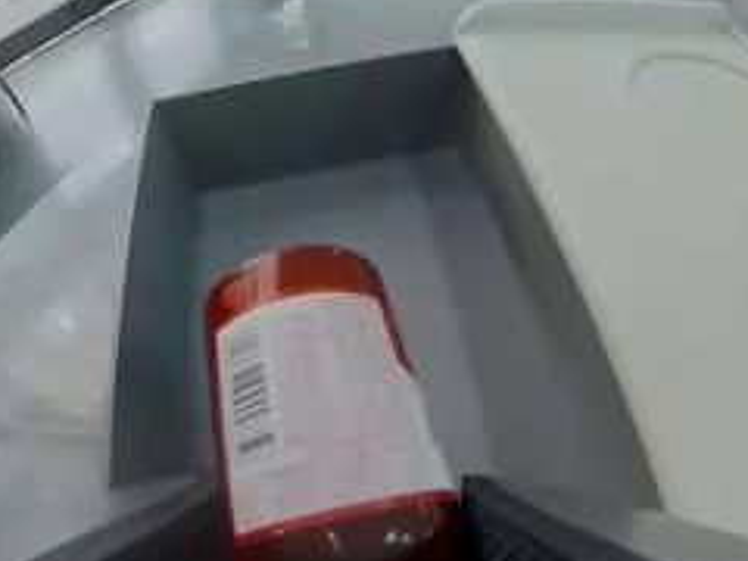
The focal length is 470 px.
the white-and-red label physical width (cm):
3.6
distance between the white-and-red label at (322, 412) and the bottle at (338, 481) (cm):
1.2
the bottle at (338, 481) distance from viewpoint (cm):
6.9
